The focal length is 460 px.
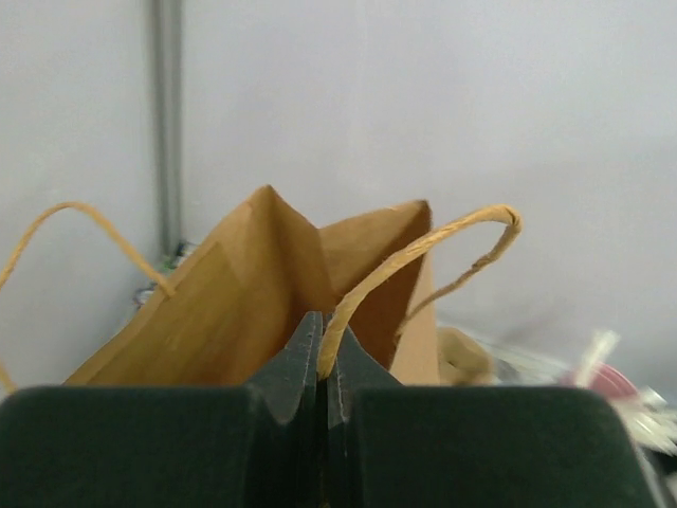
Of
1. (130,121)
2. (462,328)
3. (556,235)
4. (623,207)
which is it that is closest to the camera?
(130,121)

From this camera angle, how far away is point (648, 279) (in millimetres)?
619

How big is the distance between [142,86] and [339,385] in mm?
510

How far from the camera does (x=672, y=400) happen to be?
801 millimetres

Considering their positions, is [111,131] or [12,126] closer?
[12,126]

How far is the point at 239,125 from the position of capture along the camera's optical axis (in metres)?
0.574

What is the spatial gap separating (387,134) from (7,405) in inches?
21.15

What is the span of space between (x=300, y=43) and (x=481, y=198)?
11.22 inches

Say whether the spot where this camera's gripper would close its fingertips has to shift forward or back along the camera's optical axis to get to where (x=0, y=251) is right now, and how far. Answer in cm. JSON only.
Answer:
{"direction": "forward", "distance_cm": 20.8}

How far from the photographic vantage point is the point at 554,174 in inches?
20.99

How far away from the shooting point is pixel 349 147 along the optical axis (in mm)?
565

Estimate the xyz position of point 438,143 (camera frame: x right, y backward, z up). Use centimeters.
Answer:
(11.7, -53.6, 13.0)

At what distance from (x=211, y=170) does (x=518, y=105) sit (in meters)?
0.404

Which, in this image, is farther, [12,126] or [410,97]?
[410,97]

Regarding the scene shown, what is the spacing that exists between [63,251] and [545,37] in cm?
51.7

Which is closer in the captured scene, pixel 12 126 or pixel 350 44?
pixel 12 126

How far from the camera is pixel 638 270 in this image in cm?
61.1

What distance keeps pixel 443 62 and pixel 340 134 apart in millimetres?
145

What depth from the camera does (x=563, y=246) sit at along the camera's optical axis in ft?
1.992

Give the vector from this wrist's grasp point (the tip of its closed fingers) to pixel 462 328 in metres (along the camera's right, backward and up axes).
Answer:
(0.216, -0.629, -0.107)

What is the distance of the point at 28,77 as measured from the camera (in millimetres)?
323

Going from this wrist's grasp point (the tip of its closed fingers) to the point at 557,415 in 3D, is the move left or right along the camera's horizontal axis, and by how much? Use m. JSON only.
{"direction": "right", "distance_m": 0.020}

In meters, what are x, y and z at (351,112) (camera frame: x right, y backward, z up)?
(0.015, -0.530, 0.164)

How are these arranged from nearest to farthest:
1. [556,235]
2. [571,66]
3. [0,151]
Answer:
[0,151] < [571,66] < [556,235]

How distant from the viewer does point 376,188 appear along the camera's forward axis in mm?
603

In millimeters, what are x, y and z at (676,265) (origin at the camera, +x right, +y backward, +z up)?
(440, -590, -15)

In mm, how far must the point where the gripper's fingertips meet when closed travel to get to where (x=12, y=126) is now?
314
